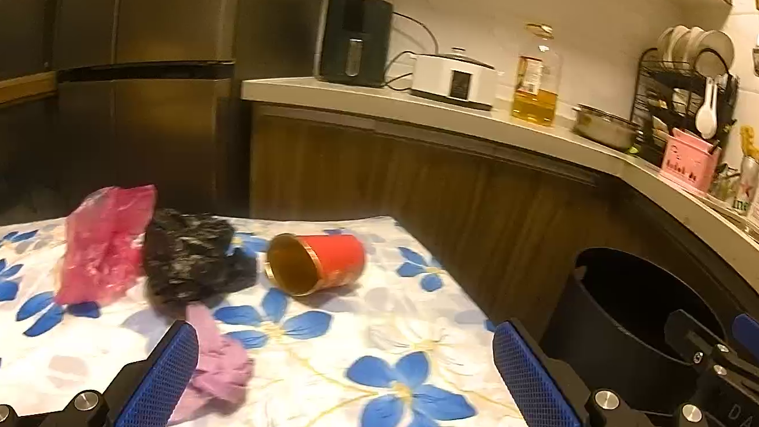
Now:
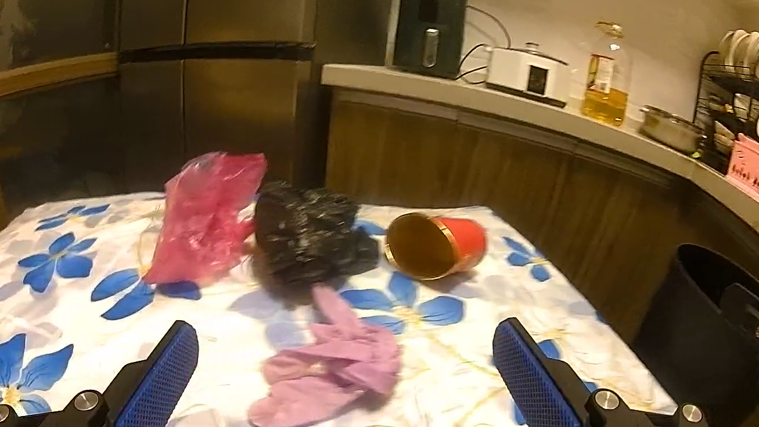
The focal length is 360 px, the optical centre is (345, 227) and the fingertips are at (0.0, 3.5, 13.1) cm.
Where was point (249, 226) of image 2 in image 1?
[141, 251]
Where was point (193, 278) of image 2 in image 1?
[95, 299]
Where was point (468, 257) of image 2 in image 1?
[338, 273]
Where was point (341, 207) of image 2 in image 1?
[216, 232]
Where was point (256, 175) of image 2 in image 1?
[148, 205]
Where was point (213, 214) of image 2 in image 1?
[109, 242]
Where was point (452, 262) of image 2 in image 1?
[316, 280]
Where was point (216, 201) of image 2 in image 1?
[111, 231]
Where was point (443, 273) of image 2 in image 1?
[310, 290]
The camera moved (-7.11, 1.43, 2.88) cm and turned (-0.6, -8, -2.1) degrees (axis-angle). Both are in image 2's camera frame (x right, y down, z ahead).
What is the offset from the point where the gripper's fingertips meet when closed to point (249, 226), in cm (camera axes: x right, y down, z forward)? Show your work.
Same point in image 1: (141, 251)
Lens distortion: too large to triangulate
Estimated depth ≈ 30.8 cm
Right of the camera ≈ -8.4 cm
Down from the camera ≈ 0.0 cm
From the fingertips = (right, down, depth) - fingertips = (-8.4, 0.0, 30.8) - (0.0, 3.5, 13.1) = (-8.4, -3.5, 17.7) cm
Is that point where the fingertips would close? no
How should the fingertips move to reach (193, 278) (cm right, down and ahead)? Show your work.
Same point in image 1: (95, 299)
Lens distortion: too large to triangulate
Estimated depth ≈ 26.5 cm
Right of the camera ≈ -12.0 cm
Down from the camera ≈ 4.1 cm
From the fingertips = (right, down, depth) - fingertips = (-12.0, 4.1, 26.5) - (0.0, 3.5, 13.1) = (-12.0, 0.6, 13.4) cm
Is that point where the fingertips would close? no
